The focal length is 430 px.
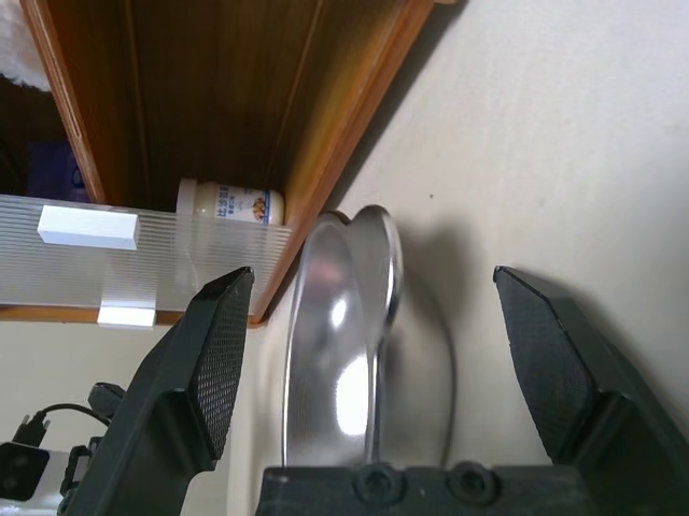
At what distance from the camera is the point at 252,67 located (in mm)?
396

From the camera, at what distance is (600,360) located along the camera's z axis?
71 mm

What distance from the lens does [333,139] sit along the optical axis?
0.25 m

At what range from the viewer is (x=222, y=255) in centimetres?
35.2

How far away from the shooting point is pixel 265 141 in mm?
483

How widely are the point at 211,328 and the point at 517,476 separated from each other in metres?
0.06

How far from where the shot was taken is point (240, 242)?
1.115ft

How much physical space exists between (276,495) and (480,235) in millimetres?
109

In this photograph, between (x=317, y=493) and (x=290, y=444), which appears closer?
(x=317, y=493)

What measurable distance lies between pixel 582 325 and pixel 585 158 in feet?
0.17

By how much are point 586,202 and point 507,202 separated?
0.095 ft

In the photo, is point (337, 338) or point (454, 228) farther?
point (337, 338)

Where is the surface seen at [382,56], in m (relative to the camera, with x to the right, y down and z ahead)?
(0.020, -0.093, 0.195)

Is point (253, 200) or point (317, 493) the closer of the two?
point (317, 493)

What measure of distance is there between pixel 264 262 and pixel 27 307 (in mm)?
305

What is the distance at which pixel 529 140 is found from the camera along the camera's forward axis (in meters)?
0.13

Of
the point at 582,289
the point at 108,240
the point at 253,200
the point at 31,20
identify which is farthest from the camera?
the point at 253,200

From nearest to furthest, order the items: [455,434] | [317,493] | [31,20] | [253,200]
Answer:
[317,493]
[455,434]
[31,20]
[253,200]

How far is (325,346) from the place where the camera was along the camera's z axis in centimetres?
22.1

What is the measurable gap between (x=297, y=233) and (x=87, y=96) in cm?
17.1

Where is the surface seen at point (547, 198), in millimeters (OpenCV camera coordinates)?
(58, -17, 118)

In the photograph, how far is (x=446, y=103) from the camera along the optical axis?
17.6cm

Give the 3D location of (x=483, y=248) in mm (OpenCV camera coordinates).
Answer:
(48, -3, 141)
